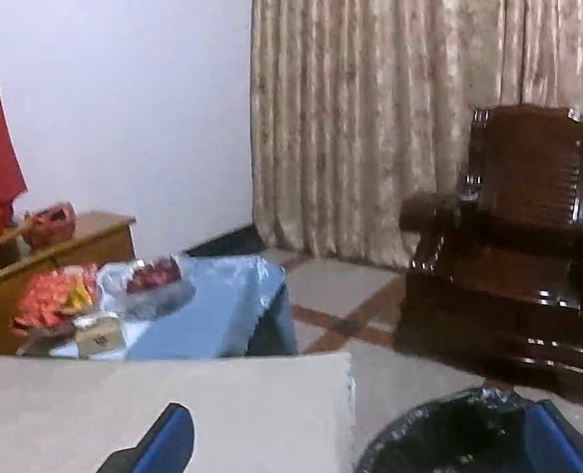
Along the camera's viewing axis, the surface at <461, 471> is 53.6 centimeters out.
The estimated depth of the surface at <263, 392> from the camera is 68.3 centimeters.
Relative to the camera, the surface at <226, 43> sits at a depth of 254.8 centimeters.
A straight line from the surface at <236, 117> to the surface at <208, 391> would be 233.2 centimeters long.
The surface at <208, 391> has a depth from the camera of 69.9 centimeters.
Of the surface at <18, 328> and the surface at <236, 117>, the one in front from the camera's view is the surface at <18, 328>.
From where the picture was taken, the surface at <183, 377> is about 74.6 centimeters away.
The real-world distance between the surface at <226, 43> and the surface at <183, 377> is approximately 239.6 centimeters.
